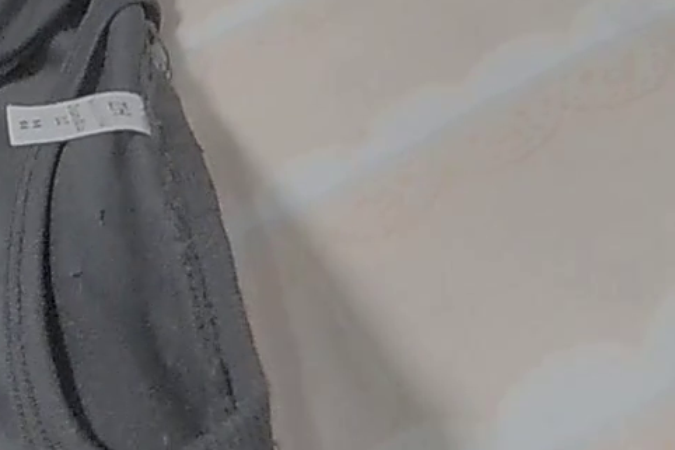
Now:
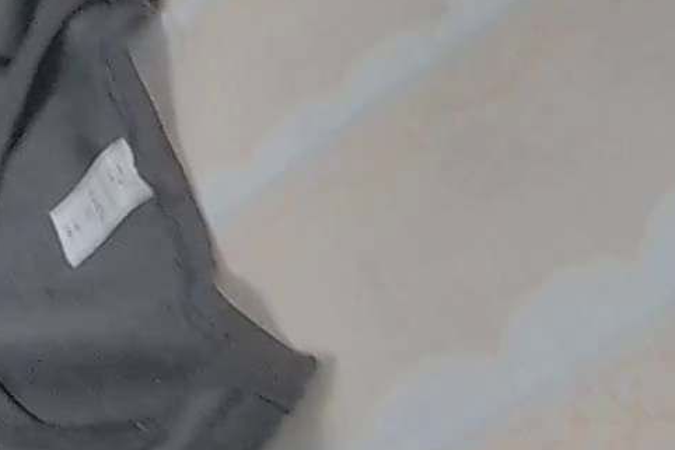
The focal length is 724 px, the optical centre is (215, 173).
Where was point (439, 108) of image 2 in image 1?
[336, 239]
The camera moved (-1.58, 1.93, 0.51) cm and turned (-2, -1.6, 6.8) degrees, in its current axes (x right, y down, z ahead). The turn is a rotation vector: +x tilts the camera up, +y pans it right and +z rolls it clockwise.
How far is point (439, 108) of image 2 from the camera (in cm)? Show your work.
In image 1: (336, 239)
Lens distortion: small
With the camera's turn undone = (336, 239) rotated by (2, 1.6, -6.8) degrees = (362, 198)
Disparity in y = 198 − 108 = 90 px
Pixels from centre = 198 − 173 = 25 px
Depth = (focal length × move down − pixels from centre × move ahead) ÷ disparity = (724 × 1.93 − 25 × 0.51) ÷ 90 = (1397.32 − 12.75) ÷ 90 = 1384.57 ÷ 90 = 15.4 cm
